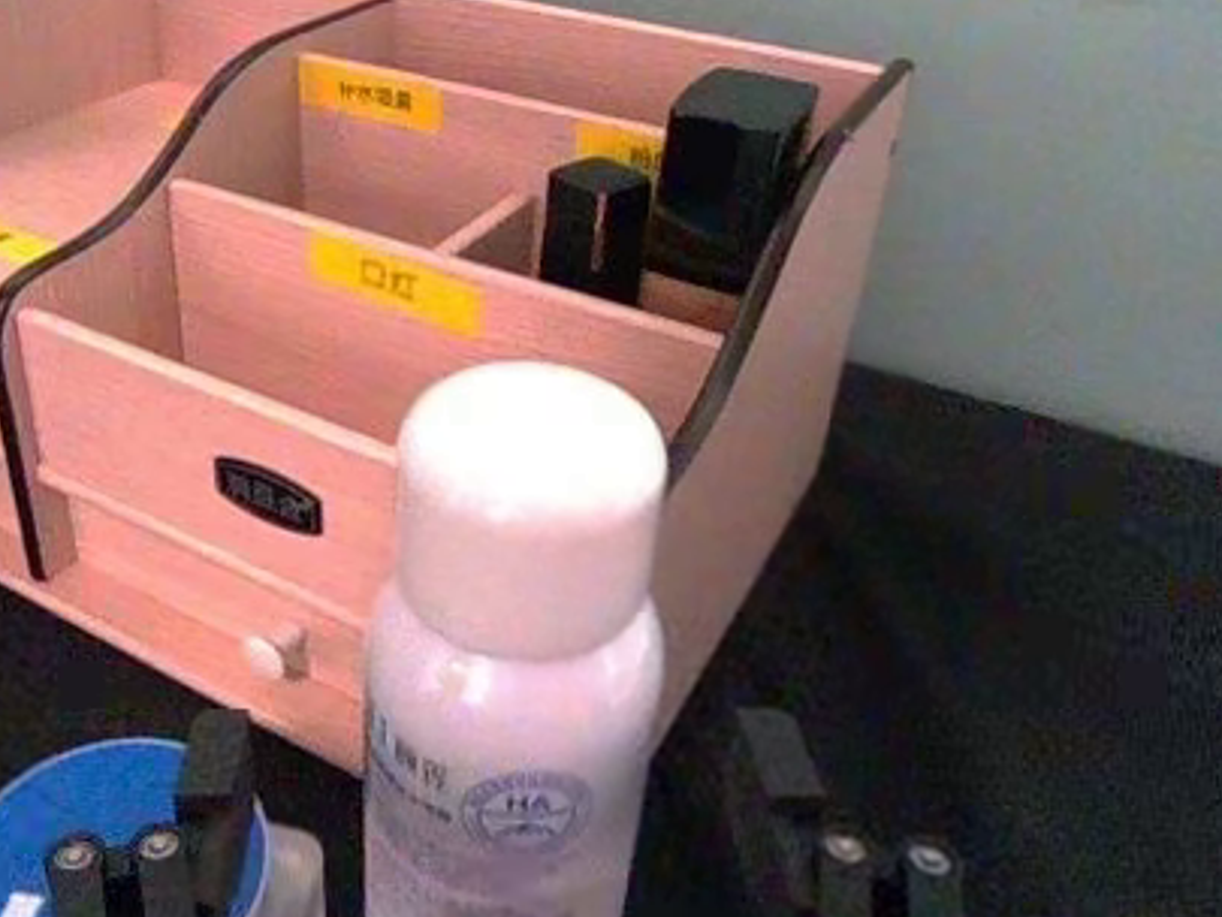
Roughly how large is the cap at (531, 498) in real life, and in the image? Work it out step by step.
True size ≈ 3.9 cm
Edges: (528, 655), (534, 363)
Apparent size = √((534 - 528)² + (655 - 363)²) = 292 px
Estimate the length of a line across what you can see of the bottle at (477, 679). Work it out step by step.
True size ≈ 4.1 cm
Edges: (366, 678), (658, 683)
Apparent size = √((658 - 366)² + (683 - 678)²) = 292 px
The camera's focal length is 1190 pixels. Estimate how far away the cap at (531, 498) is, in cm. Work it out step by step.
Depth = focal length × true size / apparent size = 1190 × 3.9 / 292 = 15.9 cm
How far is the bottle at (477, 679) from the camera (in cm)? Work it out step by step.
Depth = focal length × true size / apparent size = 1190 × 4.1 / 292 = 16.7 cm
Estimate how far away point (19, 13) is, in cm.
39.5
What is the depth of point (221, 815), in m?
0.14
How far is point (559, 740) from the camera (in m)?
0.16
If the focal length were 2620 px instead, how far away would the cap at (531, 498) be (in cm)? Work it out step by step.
Depth = focal length × true size / apparent size = 2620 × 3.9 / 292 = 35.0 cm
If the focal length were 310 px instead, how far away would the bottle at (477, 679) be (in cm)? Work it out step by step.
Depth = focal length × true size / apparent size = 310 × 4.1 / 292 = 4.4 cm
